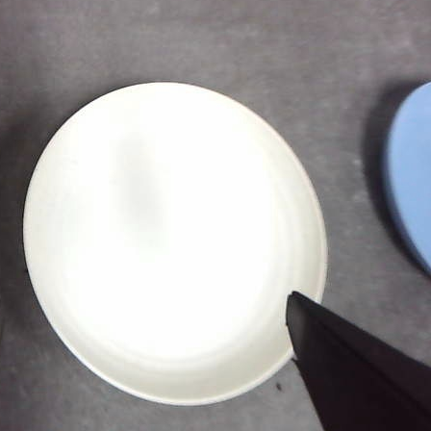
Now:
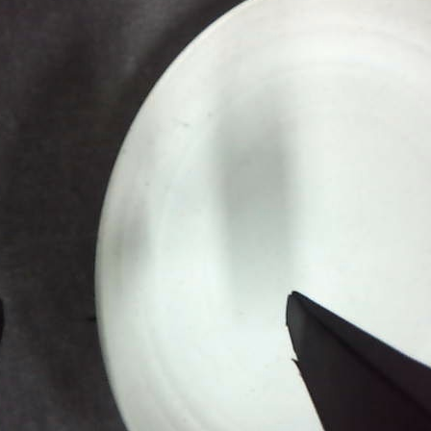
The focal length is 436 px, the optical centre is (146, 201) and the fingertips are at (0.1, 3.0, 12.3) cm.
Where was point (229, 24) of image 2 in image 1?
[98, 105]
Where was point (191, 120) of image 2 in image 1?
[78, 160]
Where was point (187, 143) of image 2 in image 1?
[76, 174]
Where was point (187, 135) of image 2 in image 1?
[76, 169]
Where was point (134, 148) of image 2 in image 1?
[42, 174]
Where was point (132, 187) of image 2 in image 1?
[42, 200]
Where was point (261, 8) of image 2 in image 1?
[119, 97]
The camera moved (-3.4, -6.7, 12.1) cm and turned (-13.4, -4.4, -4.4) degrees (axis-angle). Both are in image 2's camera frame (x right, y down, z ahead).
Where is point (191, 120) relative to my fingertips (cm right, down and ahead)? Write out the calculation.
Match in image 1: (78, 160)
Lens distortion: small
Without the rotation = (78, 160) rotated by (13.4, 4.4, 4.4) degrees = (117, 50)
Parallax in x = 117 − 191 = -74 px
Pixels from centre = 117 − 146 = -29 px
Depth = (focal length × move right − pixels from centre × move ahead) ÷ parallax = (436 × (-3.4) − (-29) × 12.1) ÷ (-74) = (-1482.4 − (-350.9)) ÷ (-74) = -1131.5 ÷ (-74) = 15.3 cm
Right of the camera = (x − centre x) × depth ÷ focal length = (191 − 146) × 15.3 ÷ 436 = 1.6 cm
Down from the camera = (y − centre y) × depth ÷ focal length = (120 − 201) × 15.3 ÷ 436 = -2.8 cm
Offset = (right, down, depth) − fingertips = (1.6, -2.8, 15.3) − (0.1, 3.0, 12.3) = (1.5, -5.8, 3.0) cm
Is that point where the fingertips would close? no
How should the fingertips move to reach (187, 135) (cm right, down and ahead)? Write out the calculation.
Match in image 1: (76, 169)
Lens distortion: small
Without the rotation = (76, 169) rotated by (13.4, 4.4, 4.4) degrees = (114, 59)
Parallax in y = 59 − 135 = -76 px
Pixels from centre = 59 − 201 = -142 px
Depth = (focal length × move down − pixels from centre × move ahead) ÷ parallax = (436 × (-6.7) − (-142) × 12.1) ÷ (-76) = (-2921.2 − (-1718.2)) ÷ (-76) = -1203 ÷ (-76) = 15.8 cm
Right of the camera = (x − centre x) × depth ÷ focal length = (187 − 146) × 15.8 ÷ 436 = 1.5 cm
Down from the camera = (y − centre y) × depth ÷ focal length = (135 − 201) × 15.8 ÷ 436 = -2.4 cm
Offset = (right, down, depth) − fingertips = (1.5, -2.4, 15.8) − (0.1, 3.0, 12.3) = (1.4, -5.4, 3.5) cm
Is that point where the fingertips would close? no
